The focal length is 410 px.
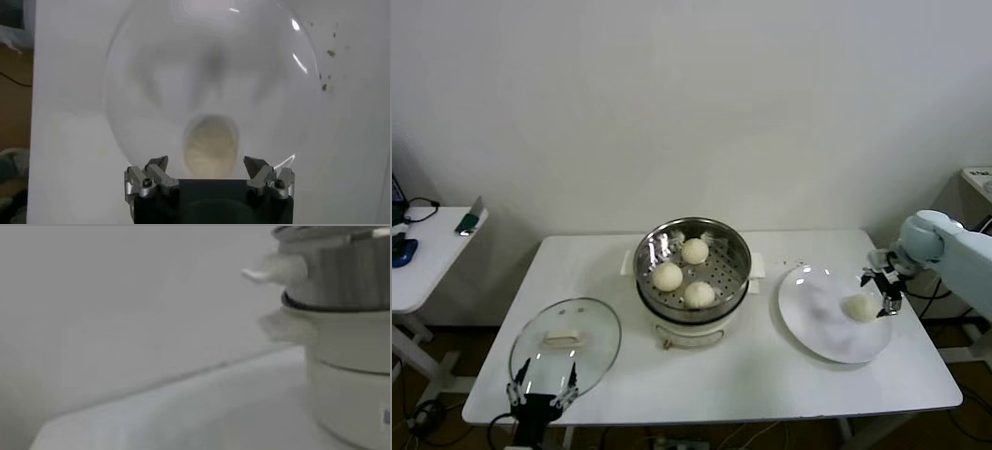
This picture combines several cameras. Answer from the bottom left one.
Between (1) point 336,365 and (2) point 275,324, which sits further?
(2) point 275,324

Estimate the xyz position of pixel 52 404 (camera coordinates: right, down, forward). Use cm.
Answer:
(-27.4, 12.7, 74.5)

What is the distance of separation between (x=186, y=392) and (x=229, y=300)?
178 millimetres

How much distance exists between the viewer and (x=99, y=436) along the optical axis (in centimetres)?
59.9

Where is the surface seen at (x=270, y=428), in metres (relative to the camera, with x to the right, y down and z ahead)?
(0.089, 0.109, 0.503)

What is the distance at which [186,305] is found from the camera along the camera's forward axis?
730mm

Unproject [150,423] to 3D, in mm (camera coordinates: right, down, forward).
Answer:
(-67, 128, 600)

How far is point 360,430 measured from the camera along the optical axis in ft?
1.32

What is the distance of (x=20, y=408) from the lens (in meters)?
0.74

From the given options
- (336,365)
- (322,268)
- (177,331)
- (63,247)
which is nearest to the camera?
(322,268)

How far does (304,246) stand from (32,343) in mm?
517

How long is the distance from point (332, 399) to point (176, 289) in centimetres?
36.9

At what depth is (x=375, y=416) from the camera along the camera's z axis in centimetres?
38.2

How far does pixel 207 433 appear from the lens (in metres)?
0.53

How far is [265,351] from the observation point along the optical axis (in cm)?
75.9

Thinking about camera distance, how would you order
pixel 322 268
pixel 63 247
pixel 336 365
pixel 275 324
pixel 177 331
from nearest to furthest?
pixel 322 268 < pixel 336 365 < pixel 275 324 < pixel 63 247 < pixel 177 331

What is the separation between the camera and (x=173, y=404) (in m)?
0.65

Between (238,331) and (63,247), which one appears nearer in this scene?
(63,247)

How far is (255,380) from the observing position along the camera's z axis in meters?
0.66

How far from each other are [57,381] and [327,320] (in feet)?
1.71

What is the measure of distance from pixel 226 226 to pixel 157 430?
354 mm

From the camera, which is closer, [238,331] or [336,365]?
[336,365]

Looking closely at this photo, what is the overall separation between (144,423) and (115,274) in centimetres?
26.4
